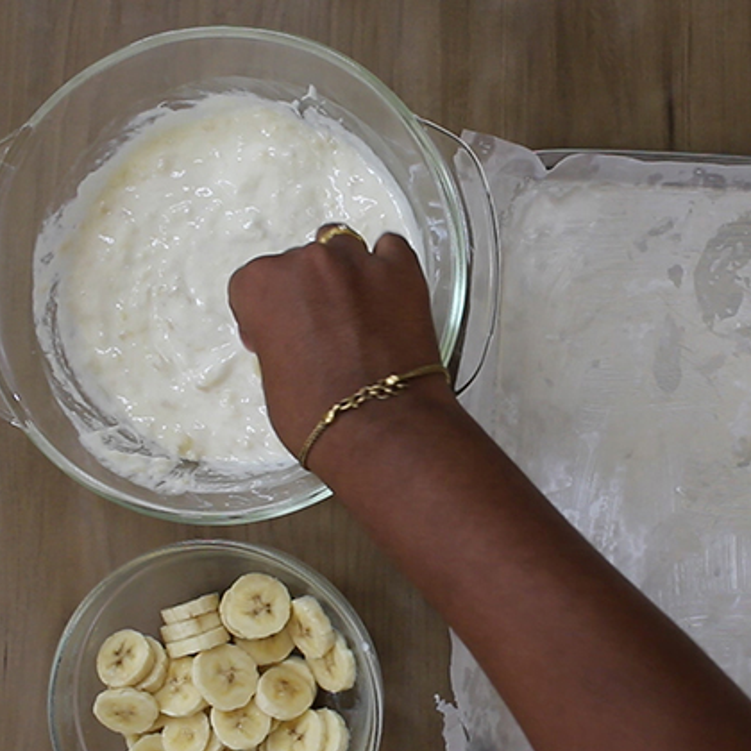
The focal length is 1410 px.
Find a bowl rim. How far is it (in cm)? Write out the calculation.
Position in the image: (455, 244)
Opposite edges: (151, 515), (337, 50)
Size in the image = √((337 − 151)² + (515 − 50)²) = 501 px
Physical size ≈ 21.3 cm
Depth = focal length × physical size ÷ size in the image = 1410 × 21.3 ÷ 501 = 59.9 cm
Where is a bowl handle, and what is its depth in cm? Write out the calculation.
Position in the image: (478, 261)
Opposite edges: (456, 136), (478, 376)
Size in the image = √((478 − 456)² + (376 − 136)²) = 241 px
Physical size ≈ 10.5 cm
Depth = focal length × physical size ÷ size in the image = 1410 × 10.5 ÷ 241 = 61.4 cm
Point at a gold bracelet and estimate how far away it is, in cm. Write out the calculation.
Position in the image: (367, 396)
Opposite edges: (301, 449), (440, 363)
Size in the image = √((440 − 301)² + (449 − 363)²) = 163 px
Physical size ≈ 5.9 cm
Depth = focal length × physical size ÷ size in the image = 1410 × 5.9 ÷ 163 = 51.0 cm
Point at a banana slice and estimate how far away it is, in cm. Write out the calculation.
Position in the image: (254, 607)
Opposite edges: (222, 619), (288, 592)
Size in the image = √((288 − 222)² + (619 − 592)²) = 71 px
Physical size ≈ 3.4 cm
Depth = focal length × physical size ÷ size in the image = 1410 × 3.4 ÷ 71 = 67.5 cm
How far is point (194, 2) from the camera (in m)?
0.693
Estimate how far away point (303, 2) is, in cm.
69.6
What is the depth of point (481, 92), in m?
0.699
